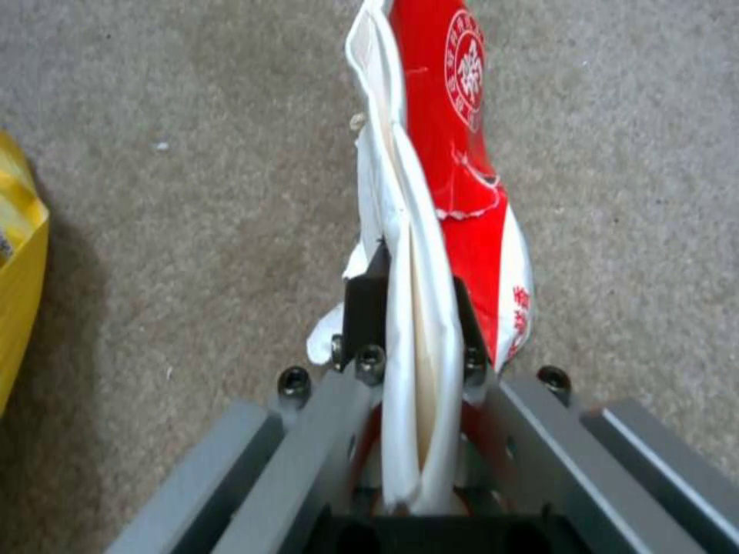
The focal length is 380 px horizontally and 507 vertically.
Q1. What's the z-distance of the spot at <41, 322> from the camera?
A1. Approx. 5in.

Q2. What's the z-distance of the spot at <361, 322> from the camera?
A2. Approx. 4in.

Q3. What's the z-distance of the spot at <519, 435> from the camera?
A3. Approx. 3in.

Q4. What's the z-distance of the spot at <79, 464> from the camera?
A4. Approx. 5in.

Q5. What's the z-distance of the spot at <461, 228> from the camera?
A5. Approx. 6in.

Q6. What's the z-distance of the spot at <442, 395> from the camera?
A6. Approx. 4in.

